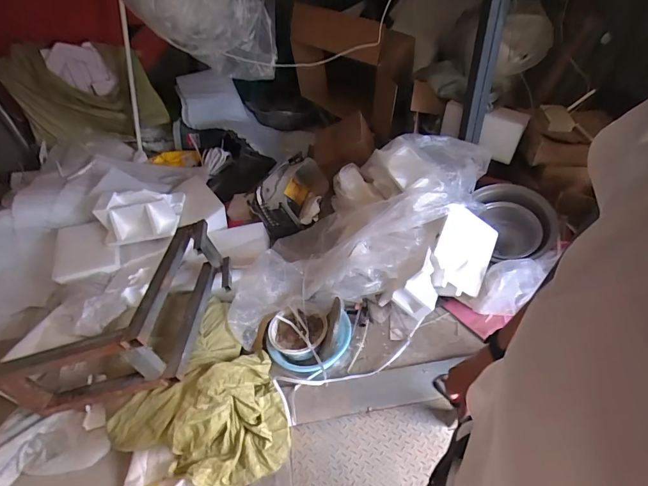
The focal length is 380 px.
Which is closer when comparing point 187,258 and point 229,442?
point 229,442

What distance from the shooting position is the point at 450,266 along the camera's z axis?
1460mm

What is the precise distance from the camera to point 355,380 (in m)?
1.342

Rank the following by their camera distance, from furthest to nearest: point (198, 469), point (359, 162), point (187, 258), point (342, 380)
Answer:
point (359, 162) > point (187, 258) > point (342, 380) > point (198, 469)

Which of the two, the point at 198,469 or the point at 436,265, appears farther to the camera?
the point at 436,265

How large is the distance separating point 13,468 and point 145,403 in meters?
0.504

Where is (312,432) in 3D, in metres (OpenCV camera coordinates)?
(-0.033, 0.622, 1.243)

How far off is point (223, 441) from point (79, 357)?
492 mm

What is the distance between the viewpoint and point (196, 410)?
1166mm

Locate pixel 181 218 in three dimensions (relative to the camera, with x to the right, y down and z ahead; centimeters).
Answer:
(-67.1, -11.7, 187.8)

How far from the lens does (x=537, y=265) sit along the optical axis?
4.892 ft

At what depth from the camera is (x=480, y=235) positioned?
152.6 centimetres

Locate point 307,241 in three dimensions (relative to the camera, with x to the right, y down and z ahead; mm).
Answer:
(-71, -7, 1762)

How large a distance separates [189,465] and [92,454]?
0.343 metres

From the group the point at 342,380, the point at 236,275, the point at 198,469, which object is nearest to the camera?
the point at 198,469

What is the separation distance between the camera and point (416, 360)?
54.12 inches

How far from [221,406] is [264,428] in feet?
0.541

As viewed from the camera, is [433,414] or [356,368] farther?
[356,368]

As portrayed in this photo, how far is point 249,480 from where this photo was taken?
1171mm

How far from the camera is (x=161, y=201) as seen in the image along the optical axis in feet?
6.199

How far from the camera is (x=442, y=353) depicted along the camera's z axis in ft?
4.532

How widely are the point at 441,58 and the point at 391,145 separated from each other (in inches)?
35.71

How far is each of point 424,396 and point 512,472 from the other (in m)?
1.174
